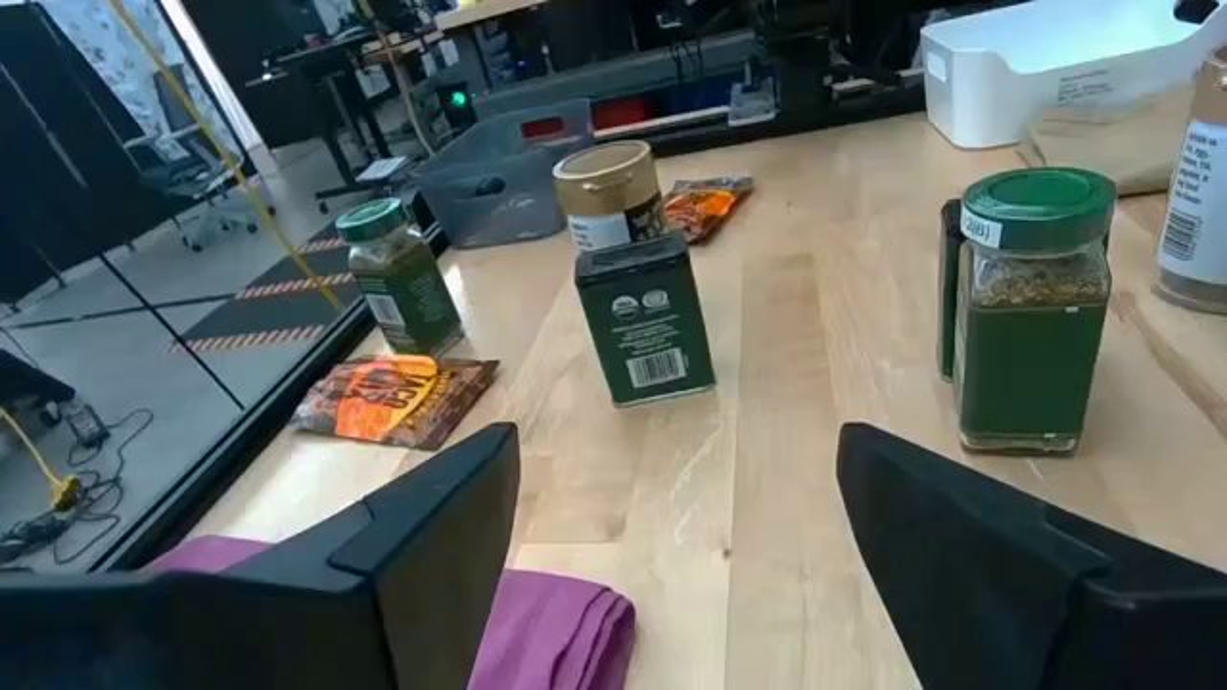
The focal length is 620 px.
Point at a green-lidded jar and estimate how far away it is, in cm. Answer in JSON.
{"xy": [393, 267], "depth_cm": 40.6}
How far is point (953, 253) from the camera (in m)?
0.267
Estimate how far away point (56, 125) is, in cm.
430.6
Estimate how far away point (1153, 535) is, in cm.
21.3
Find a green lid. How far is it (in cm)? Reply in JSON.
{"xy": [1038, 209], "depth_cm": 20.3}
